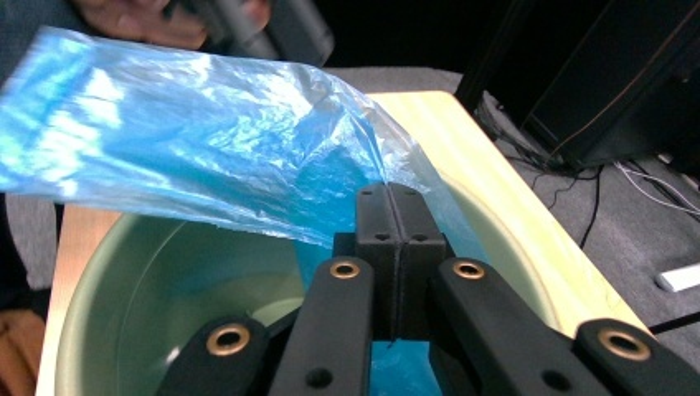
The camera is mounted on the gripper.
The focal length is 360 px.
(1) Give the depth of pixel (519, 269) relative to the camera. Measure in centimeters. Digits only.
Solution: 19.3
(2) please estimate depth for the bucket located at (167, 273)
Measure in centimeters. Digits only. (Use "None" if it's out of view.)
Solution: 19.9
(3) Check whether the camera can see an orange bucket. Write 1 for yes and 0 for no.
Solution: 0
